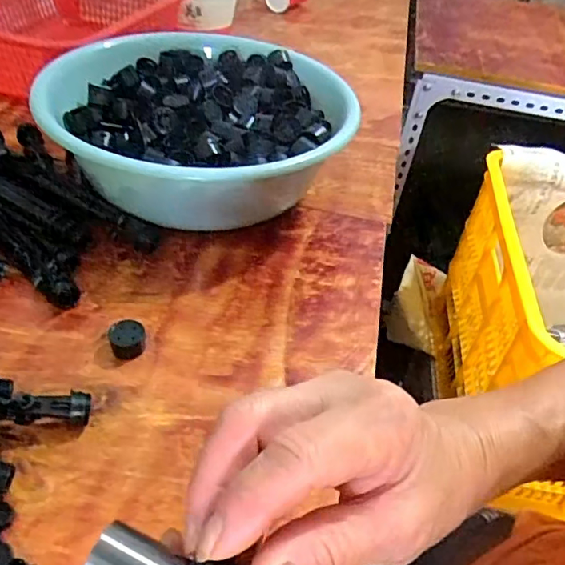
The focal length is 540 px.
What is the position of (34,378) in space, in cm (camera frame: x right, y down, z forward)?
(-17.4, 6.7, 37.7)

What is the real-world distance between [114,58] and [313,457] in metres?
0.54

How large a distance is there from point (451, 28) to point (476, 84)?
0.726ft

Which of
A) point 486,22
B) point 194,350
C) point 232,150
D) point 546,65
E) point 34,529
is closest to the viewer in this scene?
point 34,529

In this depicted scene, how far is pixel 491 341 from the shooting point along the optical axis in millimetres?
671

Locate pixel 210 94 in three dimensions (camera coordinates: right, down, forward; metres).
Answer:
(-0.075, -0.197, 0.562)

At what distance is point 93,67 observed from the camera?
0.57 metres

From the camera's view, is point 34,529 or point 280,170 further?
point 280,170

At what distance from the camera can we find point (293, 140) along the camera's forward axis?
48.5cm

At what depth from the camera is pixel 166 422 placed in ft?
1.18

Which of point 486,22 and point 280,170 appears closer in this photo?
point 280,170

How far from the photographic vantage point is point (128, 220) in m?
0.49

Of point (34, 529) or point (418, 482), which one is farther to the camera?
point (34, 529)

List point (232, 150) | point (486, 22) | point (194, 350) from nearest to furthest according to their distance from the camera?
point (194, 350) < point (232, 150) < point (486, 22)

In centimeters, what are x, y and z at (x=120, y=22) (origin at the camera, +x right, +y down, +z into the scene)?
(-26.8, -43.0, 88.9)

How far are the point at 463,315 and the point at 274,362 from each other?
20.62 inches

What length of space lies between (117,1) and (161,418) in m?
0.76

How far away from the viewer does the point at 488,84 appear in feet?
2.89

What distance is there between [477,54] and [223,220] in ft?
2.32

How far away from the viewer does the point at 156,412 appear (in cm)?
36.6

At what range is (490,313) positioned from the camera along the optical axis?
0.69 metres

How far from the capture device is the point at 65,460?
334 millimetres

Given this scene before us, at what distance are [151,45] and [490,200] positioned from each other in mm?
502
